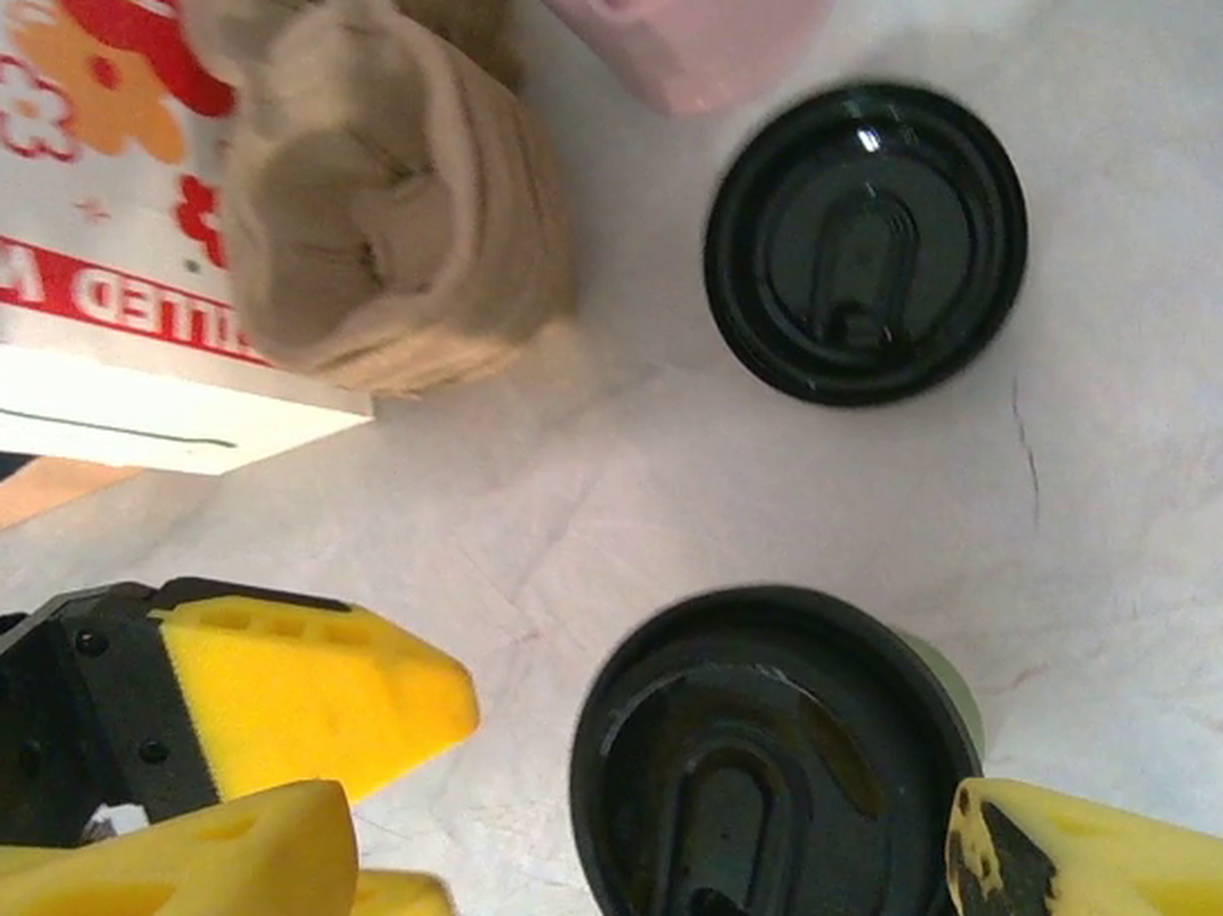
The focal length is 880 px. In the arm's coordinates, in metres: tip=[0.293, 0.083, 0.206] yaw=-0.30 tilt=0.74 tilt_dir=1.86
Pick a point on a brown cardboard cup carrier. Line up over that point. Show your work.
Brown cardboard cup carrier: pixel (395, 223)
Spot straight below the gripper: (836, 739)
Error right in the image ≈ -0.174 m
Error up in the image ≈ 0.166 m
Image right, in the arm's axes = (cos(yaw), sin(yaw)) = (cos(-0.30), sin(-0.30)) = (0.955, -0.296)
Image up, in the arm's axes = (-sin(yaw), cos(yaw)) = (0.296, 0.955)
Move = error right × image right + error up × image up = -0.174 × (0.955, -0.296) + 0.166 × (0.296, 0.955) = (-0.117, 0.210) m
New position = tip + move = (0.293, 0.083) + (-0.117, 0.210) = (0.176, 0.293) m
Distance to move = √((-0.117)² + 0.210²) = 0.240 m
Lined up before moving (within 0.02 m)? 0.240 ≥ 0.02, so no
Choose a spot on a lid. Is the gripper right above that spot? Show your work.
Lid: pixel (865, 237)
Spot straight below the gripper: (836, 739)
Error right in the image ≈ -0.009 m (measured in the arm's xy plane; from this camera angle, the point appears right of the landing spot)
Error up in the image ≈ 0.133 m
Image right, in the arm's axes = (cos(yaw), sin(yaw)) = (cos(-0.30), sin(-0.30)) = (0.955, -0.296)
Image up, in the arm's axes = (-sin(yaw), cos(yaw)) = (0.296, 0.955)
Move = error right × image right + error up × image up = -0.009 × (0.955, -0.296) + 0.133 × (0.296, 0.955) = (0.031, 0.130) m
New position = tip + move = (0.293, 0.083) + (0.031, 0.130) = (0.324, 0.213) m
Distance to move = √(0.031² + 0.130²) = 0.134 m
Lined up (within 0.02 m)? 0.134 ≥ 0.02, so no
